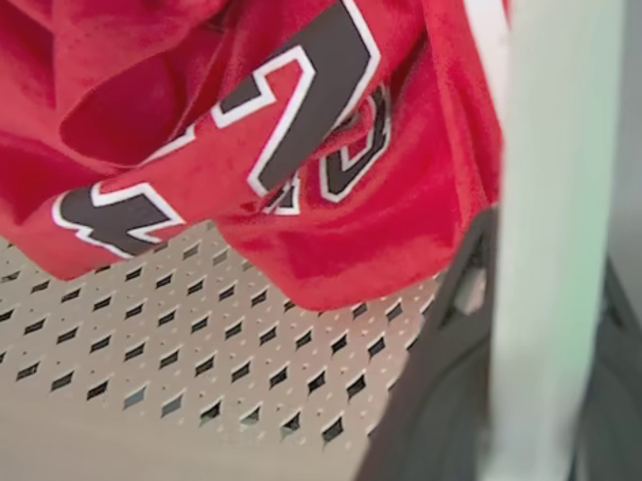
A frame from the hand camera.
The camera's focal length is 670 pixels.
> Work out how far point (412,132) is from the camera's viewpoint. Measure in centimeters. No need to be exact. Use a full sentence.
Judging by eye, point (412,132) is 22 cm from the camera.
> i need the depth for point (30,190)
Measure in centimeters. No need to be exact. Use a full sentence.
The camera is separated from point (30,190) by 23 cm.
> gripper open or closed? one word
Unclear
> What is the distance between the camera and point (101,123)? Measure in centimeters. No need to be exact. Use a full sentence.
The distance from the camera to point (101,123) comes out to 21 cm.
> From the camera, how far is the jersey seen at (195,44)? Measure in centimeters. No need to be exact. Use a full sentence.
From the viewpoint of this photo, the jersey seen at (195,44) is 22 cm away.
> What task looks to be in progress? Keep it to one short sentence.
Probably handling a piece of clothing, though it's unclear if it's being picked up or put down.
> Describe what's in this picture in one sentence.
Crumpled red fabric with black, white-outlined markings lies against a pale surface with diamond-shaped holes, and a blurry pale green-white strip and dark parts fill the right side.
